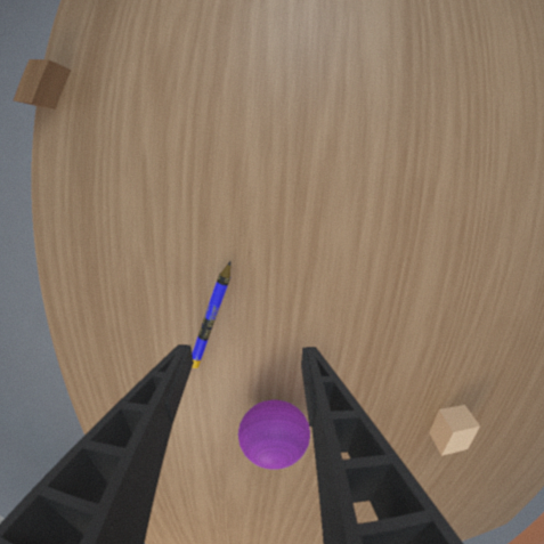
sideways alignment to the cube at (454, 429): 21 centimetres to the right.
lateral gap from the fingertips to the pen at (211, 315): 4 centimetres to the left.
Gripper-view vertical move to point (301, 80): Up.
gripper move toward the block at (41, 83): 18 centimetres to the left; 18 centimetres up; 9 centimetres forward.
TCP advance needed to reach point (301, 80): 12 centimetres.
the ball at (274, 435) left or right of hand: Right.
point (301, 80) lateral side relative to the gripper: Right.
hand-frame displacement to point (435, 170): 15 centimetres to the right; 9 centimetres up; 11 centimetres forward.
